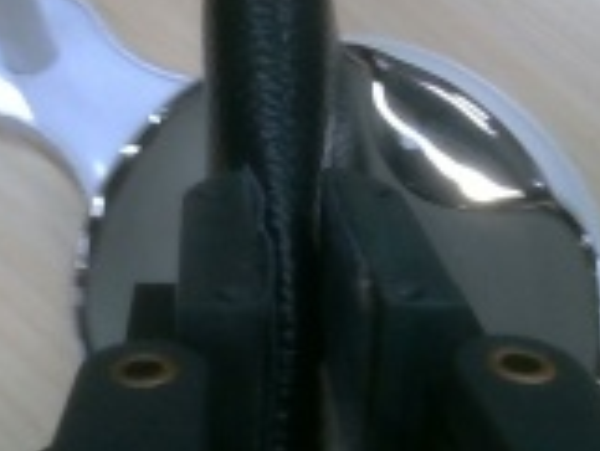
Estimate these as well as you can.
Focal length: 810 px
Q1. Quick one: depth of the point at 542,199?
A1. 7.1 in.

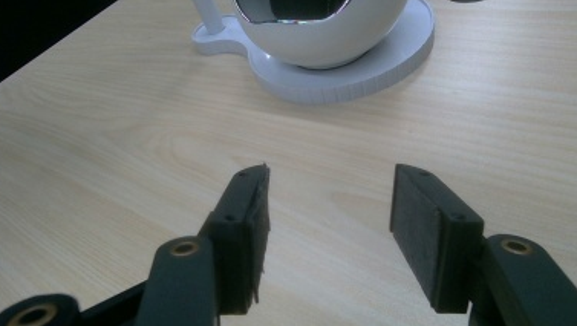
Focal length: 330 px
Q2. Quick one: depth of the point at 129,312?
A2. 2.5 in.

